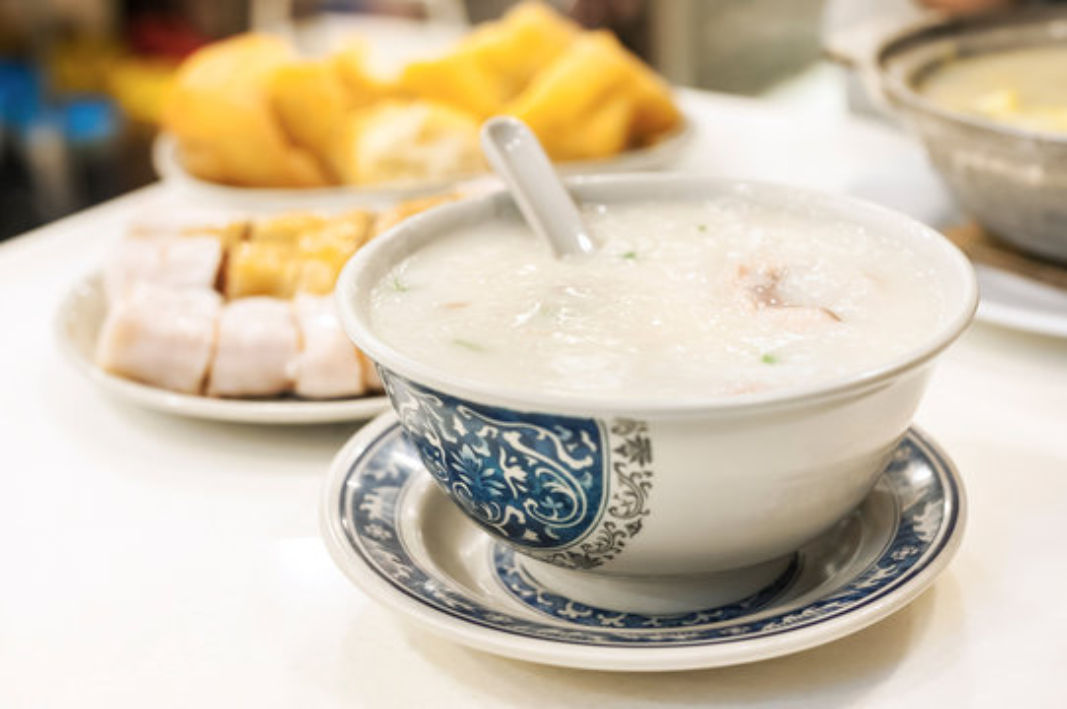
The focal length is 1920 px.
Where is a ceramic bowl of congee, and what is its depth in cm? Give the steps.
Location: (656, 375)
Edge pixels: (384, 381), (963, 327)
Span in pixels = sqrt((963 - 384)**2 + (381 - 327)**2) = 582 px
True span ~ 14.4 cm
Distance = focal length * true span / span in pixels = 1920 * 14.4 / 582 = 47.5 cm
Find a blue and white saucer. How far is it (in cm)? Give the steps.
Location: (571, 633)
Edge pixels: (335, 556), (938, 574)
Span in pixels = sqrt((938 - 335)**2 + (574 - 556)**2) = 603 px
True span ~ 15.4 cm
Distance = focal length * true span / span in pixels = 1920 * 15.4 / 603 = 49.0 cm
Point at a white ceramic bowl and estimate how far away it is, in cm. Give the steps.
Location: (656, 457)
Edge pixels: (408, 434), (898, 434)
Span in pixels = 898 - 408 = 490 px
True span ~ 11.7 cm
Distance = focal length * true span / span in pixels = 1920 * 11.7 / 490 = 45.8 cm
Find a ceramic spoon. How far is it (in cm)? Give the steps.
Location: (534, 186)
Edge pixels: (491, 119), (579, 253)
Span in pixels = sqrt((579 - 491)**2 + (253 - 119)**2) = 160 px
True span ~ 4.5 cm
Distance = focal length * true span / span in pixels = 1920 * 4.5 / 160 = 54.0 cm
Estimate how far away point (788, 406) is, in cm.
43.5
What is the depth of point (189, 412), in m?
0.596
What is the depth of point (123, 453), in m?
0.601
